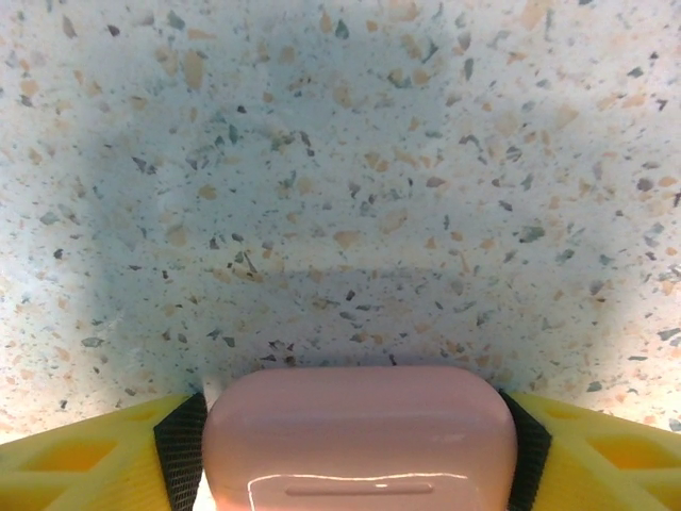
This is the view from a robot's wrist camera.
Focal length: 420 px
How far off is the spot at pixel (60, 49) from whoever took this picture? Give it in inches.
2.6 inches
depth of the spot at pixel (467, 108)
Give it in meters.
0.068 meters
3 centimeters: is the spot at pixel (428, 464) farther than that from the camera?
yes
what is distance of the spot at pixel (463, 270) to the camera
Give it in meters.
0.078 meters
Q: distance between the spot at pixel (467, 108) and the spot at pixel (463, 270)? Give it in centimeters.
2.9 centimeters
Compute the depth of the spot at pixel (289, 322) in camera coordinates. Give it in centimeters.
8.3 centimeters
